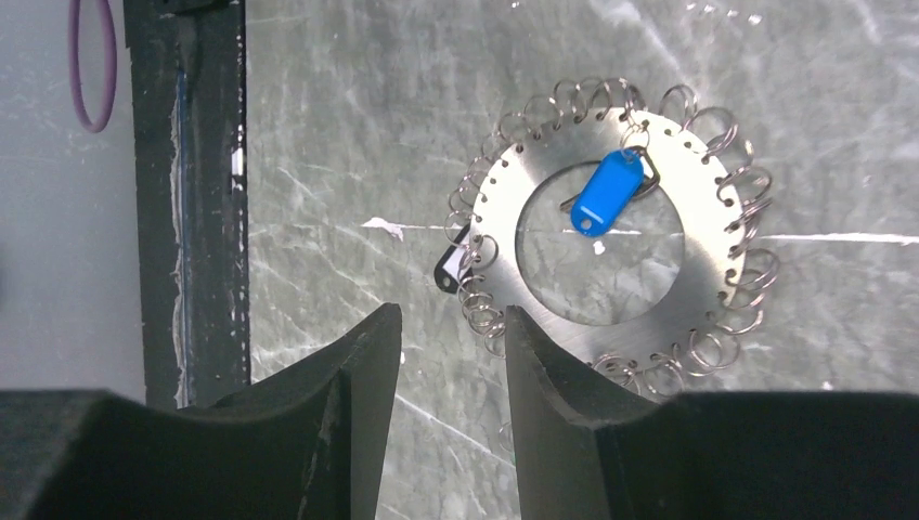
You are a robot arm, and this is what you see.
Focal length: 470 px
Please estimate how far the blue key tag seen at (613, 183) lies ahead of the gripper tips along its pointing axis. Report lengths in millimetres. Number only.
99
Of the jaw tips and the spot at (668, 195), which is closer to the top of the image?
The spot at (668, 195)
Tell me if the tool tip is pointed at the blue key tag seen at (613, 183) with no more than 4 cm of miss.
No
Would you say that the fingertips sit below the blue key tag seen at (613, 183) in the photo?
Yes
